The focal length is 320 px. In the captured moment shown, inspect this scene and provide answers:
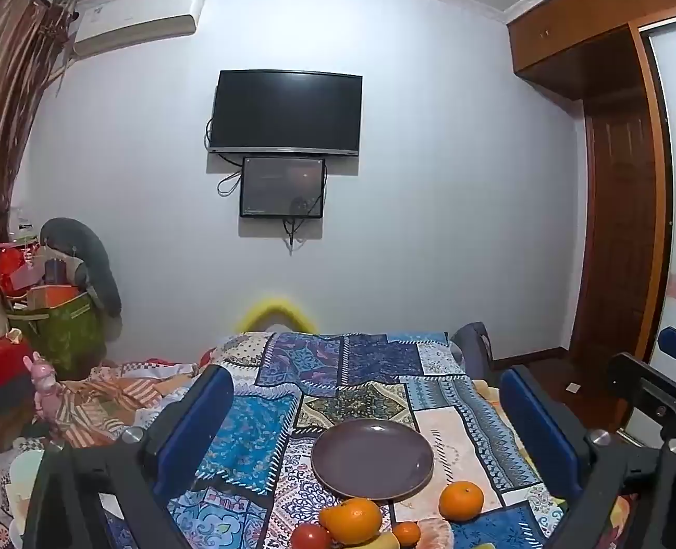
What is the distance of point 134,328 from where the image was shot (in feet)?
4.819

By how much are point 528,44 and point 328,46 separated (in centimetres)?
125.9

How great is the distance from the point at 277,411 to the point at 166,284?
118.1cm

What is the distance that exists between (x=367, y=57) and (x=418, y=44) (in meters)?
0.337

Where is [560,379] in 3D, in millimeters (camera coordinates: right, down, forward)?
(1475, 716, 1696)

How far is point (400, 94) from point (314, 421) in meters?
1.600

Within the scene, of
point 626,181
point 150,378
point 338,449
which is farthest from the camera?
point 626,181

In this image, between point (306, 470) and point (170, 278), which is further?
point (170, 278)

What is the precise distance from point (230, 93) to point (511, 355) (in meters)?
2.320

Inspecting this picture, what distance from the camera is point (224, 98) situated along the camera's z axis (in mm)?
1308

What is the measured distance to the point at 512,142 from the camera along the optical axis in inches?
65.24

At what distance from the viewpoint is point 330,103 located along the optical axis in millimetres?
1401

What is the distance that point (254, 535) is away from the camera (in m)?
0.282

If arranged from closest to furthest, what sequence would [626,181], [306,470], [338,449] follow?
[306,470], [338,449], [626,181]

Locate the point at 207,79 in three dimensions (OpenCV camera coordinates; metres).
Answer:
(-0.691, -0.989, 1.330)

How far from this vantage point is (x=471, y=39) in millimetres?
1495

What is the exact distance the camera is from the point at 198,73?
4.308 feet

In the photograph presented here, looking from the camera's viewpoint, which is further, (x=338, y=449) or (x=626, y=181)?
(x=626, y=181)

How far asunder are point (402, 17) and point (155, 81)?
1434 mm

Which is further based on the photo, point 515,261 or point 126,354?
point 515,261

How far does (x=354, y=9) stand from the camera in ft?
4.483

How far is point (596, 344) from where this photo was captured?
166.4 cm

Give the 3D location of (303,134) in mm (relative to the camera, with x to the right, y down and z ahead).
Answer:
(-171, -656, 1405)
